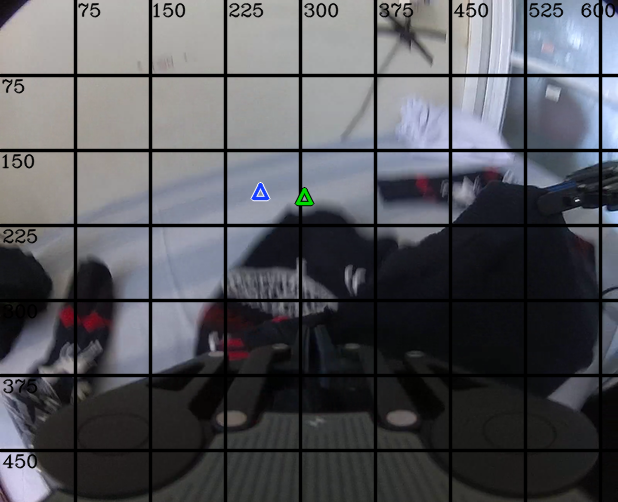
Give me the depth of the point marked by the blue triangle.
15.5 inches

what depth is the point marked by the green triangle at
14.7 inches

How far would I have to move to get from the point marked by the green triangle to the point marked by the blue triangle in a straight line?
2.7 inches

